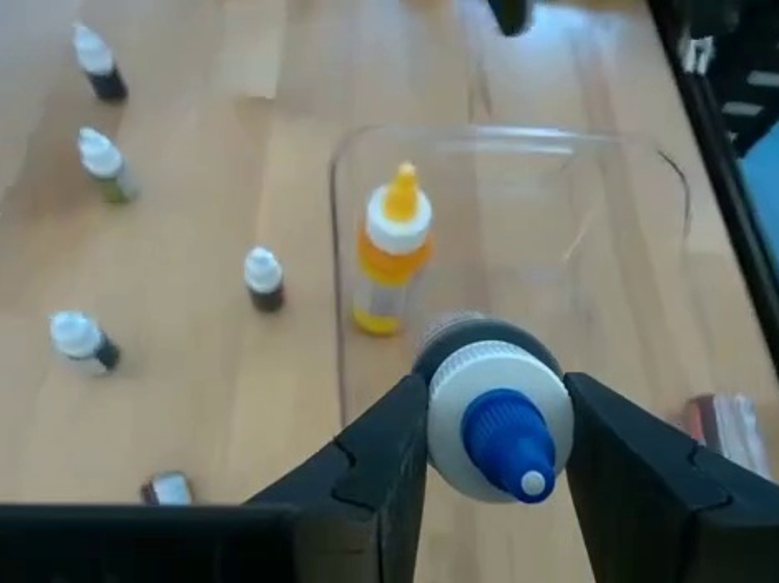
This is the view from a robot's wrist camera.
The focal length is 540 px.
> Sliding the camera sideways to get the tiny white-capped bottle located at column 83, row 342 out of the shot quickest, which way should it move, left or right?
right
> Which is nearer the left edge of the frame, the orange-tipped bottle located at column 394, row 235 or the tiny white-capped bottle located at column 83, row 342?
the tiny white-capped bottle
